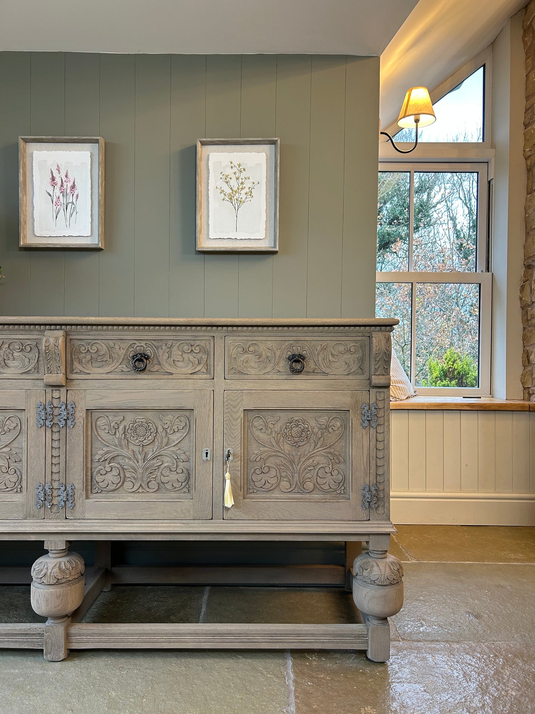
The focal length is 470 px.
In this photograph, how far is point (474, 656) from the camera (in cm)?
154

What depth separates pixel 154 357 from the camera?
1.53m

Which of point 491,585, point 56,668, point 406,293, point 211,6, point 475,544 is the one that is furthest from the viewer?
point 406,293

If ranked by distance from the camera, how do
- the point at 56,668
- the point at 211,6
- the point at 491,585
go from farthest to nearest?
the point at 491,585, the point at 211,6, the point at 56,668

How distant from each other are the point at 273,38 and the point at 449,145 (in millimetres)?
1696

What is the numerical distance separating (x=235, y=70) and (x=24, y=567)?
2.32m

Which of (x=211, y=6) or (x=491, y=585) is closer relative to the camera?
(x=211, y=6)

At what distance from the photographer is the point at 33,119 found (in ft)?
6.63

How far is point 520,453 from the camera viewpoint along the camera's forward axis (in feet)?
9.21

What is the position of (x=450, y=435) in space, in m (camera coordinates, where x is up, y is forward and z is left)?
(-0.47, 2.82, -1.09)

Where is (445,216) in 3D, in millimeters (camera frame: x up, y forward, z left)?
(941, 3162, -1191)

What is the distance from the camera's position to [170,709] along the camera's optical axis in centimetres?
128

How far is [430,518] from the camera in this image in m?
2.79

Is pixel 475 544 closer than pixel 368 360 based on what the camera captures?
No

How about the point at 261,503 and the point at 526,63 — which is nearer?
the point at 261,503

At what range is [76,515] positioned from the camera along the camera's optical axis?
4.97ft

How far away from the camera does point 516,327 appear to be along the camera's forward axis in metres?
2.98

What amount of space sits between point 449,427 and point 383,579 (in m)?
1.55

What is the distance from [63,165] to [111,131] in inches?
9.8

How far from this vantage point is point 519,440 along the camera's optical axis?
9.22 feet

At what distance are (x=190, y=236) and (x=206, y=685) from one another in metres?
1.62

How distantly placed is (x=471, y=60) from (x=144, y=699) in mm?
3860

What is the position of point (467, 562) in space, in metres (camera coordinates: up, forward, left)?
(-0.98, 2.26, -0.95)
